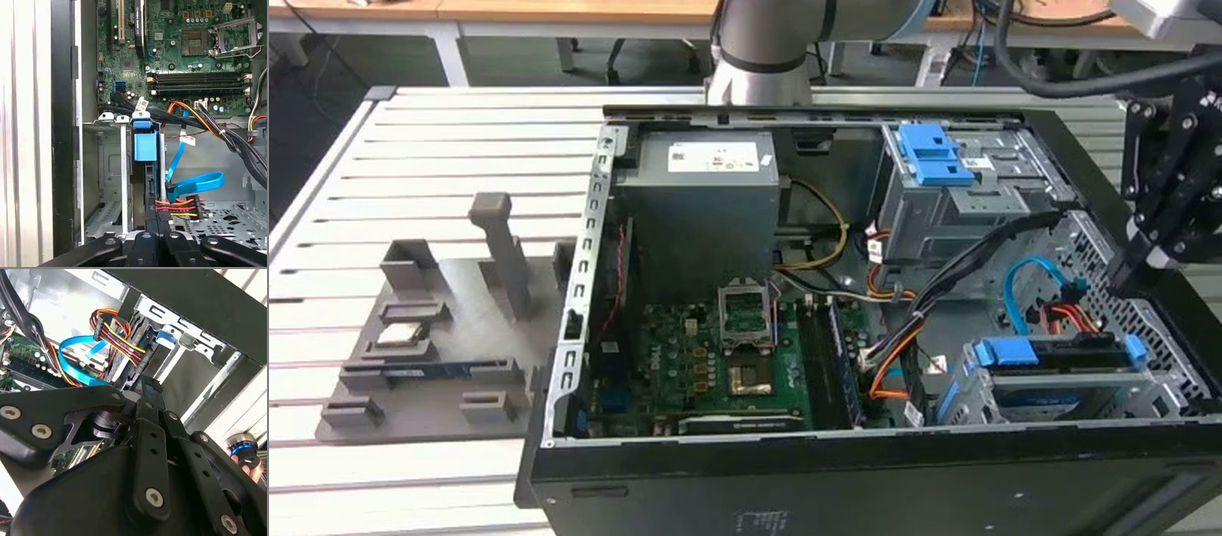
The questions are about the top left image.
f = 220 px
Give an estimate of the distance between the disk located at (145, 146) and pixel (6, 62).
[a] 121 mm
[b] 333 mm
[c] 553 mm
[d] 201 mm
b
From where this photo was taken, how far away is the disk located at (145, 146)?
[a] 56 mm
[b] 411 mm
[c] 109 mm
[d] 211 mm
d
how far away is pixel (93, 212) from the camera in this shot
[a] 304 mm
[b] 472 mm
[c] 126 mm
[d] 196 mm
a
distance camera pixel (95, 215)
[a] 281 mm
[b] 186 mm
a
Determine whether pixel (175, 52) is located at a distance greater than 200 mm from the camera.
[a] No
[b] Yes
b
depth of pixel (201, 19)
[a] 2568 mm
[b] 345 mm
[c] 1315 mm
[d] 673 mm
b
